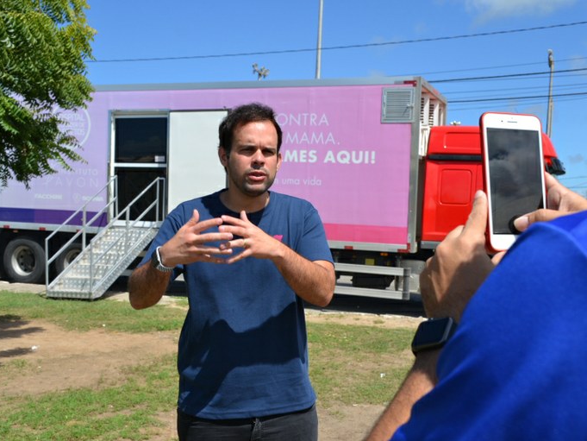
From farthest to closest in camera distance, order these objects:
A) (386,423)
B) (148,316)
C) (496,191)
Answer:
(148,316), (496,191), (386,423)

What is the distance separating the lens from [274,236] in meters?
2.65

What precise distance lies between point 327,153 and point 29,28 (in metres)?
5.91

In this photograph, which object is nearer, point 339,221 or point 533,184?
point 533,184

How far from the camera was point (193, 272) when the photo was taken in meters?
2.53

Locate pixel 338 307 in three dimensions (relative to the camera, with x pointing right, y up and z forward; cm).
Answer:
(87, -169, 1165)

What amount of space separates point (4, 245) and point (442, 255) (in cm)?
1412

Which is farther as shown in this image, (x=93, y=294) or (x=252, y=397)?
(x=93, y=294)

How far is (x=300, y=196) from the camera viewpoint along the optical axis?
10.7 m

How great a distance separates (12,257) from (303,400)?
1251 cm

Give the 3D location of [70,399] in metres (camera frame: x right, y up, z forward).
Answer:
(-2.10, -1.68, 5.66)

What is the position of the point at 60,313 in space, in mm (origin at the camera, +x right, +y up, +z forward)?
(-3872, -1549, 10025)

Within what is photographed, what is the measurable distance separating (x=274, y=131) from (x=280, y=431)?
4.26ft

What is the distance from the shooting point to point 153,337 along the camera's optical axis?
834 centimetres

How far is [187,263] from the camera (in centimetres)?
231

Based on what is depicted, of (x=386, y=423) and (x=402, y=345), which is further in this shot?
(x=402, y=345)

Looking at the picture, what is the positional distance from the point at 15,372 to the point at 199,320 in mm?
5070

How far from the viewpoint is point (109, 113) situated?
12.2m

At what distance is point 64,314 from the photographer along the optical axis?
997cm

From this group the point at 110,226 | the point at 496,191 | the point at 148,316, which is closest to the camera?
the point at 496,191

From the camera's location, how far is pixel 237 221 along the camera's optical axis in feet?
7.12

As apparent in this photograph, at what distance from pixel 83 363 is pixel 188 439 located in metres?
5.06

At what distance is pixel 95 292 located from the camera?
36.9 feet
